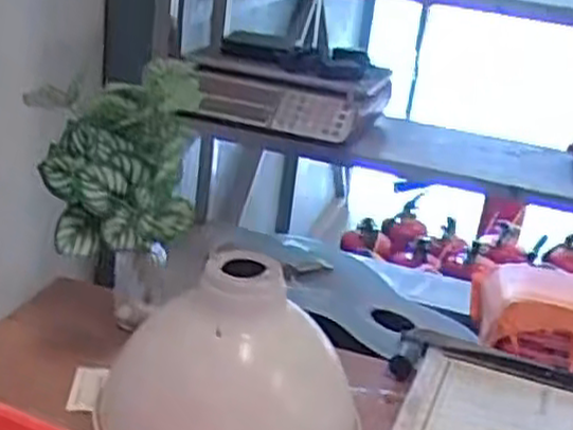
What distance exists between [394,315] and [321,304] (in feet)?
0.45

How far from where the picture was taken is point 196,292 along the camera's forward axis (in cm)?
78.5

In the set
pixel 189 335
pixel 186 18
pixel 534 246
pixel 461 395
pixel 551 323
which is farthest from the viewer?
pixel 534 246

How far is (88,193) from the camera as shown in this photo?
0.84 m

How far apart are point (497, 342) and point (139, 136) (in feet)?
2.26

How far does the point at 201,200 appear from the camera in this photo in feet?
7.06

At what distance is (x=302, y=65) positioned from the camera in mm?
1393

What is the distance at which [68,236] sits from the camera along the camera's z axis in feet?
2.77

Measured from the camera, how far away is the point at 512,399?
2.995 feet

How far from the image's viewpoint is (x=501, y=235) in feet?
7.89

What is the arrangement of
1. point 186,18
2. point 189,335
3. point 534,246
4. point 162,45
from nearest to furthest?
point 189,335 → point 162,45 → point 186,18 → point 534,246

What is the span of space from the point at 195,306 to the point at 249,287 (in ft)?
0.18

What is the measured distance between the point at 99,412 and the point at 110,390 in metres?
0.03

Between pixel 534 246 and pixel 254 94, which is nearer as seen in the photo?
pixel 254 94

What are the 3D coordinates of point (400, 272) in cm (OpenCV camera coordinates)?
(23.3, 11.8, 165.5)

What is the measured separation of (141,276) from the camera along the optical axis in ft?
3.35

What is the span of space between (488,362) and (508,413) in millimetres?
97

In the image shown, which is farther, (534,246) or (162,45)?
(534,246)

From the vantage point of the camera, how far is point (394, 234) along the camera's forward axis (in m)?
2.34

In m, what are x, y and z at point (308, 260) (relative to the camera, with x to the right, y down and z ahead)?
(0.040, 0.081, 1.461)

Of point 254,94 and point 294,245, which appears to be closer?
point 254,94

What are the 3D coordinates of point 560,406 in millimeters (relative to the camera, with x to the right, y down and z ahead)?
(305, 213, 902)

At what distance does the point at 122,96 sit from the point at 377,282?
73.5cm
